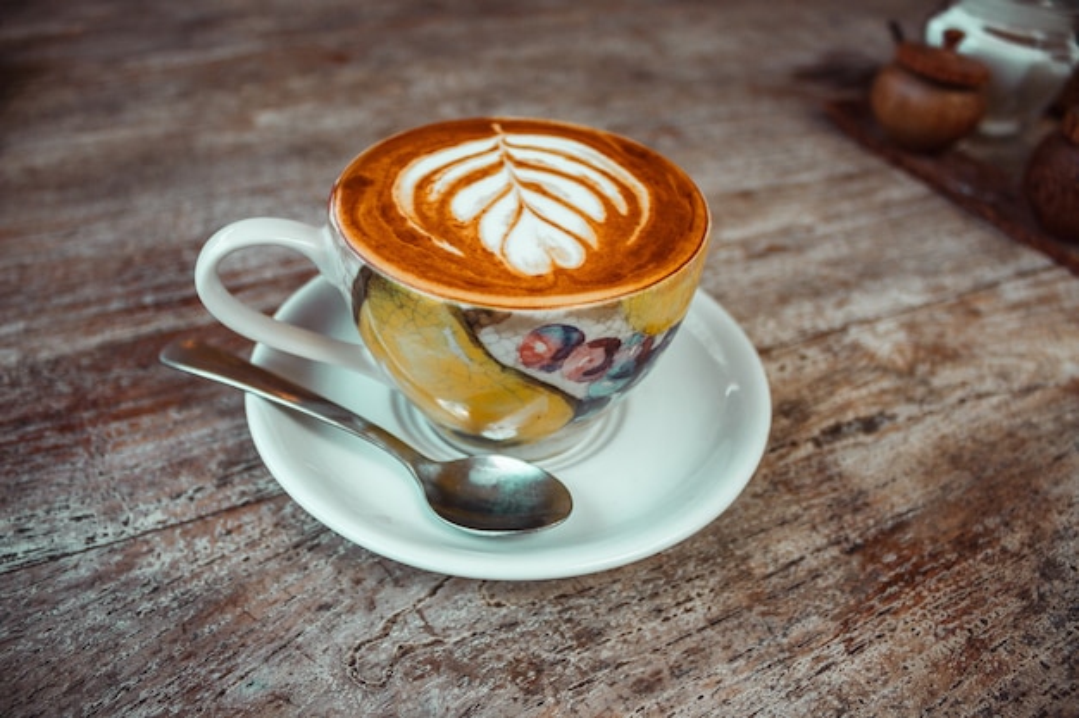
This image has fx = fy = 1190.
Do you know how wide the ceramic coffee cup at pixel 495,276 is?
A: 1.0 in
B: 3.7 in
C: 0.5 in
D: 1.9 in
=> B
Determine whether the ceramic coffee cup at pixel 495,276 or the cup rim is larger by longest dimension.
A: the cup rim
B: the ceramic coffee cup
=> B
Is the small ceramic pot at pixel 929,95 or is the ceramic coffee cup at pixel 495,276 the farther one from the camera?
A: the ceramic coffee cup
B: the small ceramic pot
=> B
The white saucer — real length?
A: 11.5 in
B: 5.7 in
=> B
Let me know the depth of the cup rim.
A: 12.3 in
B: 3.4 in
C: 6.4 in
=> A
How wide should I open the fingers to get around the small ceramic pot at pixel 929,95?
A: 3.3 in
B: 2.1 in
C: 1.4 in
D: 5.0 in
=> B
